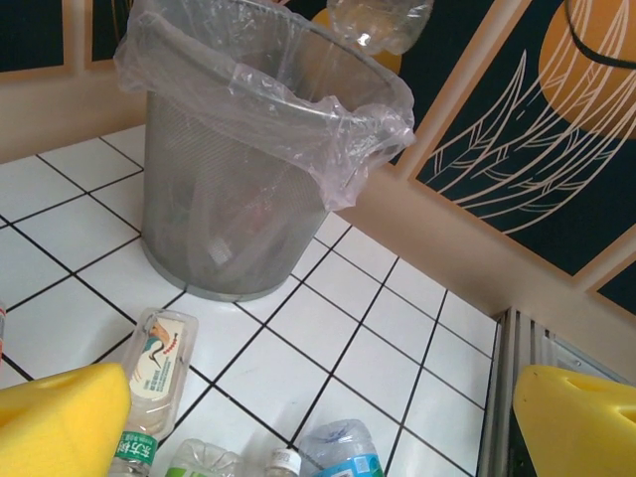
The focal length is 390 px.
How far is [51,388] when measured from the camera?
77 mm

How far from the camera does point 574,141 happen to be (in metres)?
0.563

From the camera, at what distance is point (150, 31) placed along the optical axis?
0.993 ft

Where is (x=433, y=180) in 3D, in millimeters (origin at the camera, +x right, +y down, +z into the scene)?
(203, -104, 679)

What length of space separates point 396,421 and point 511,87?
48.7 cm

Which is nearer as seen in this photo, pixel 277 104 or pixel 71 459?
pixel 71 459

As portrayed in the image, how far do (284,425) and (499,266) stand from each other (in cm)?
48.5

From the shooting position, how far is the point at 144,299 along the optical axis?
1.467ft

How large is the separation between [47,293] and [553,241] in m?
0.710

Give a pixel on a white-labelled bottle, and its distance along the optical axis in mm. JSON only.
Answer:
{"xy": [159, 363], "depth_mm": 341}

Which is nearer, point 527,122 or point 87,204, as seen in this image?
point 87,204

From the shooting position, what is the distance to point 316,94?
50.8 cm

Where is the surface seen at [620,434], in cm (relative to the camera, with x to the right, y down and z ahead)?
(4.9, 3.1, 6.3)

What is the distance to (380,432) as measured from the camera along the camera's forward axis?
17.30 inches

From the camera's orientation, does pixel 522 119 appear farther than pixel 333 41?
Yes

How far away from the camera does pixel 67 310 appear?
1.322 feet

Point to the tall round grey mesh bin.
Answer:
(224,214)

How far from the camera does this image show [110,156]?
59.6 centimetres

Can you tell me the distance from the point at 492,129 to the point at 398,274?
0.271m
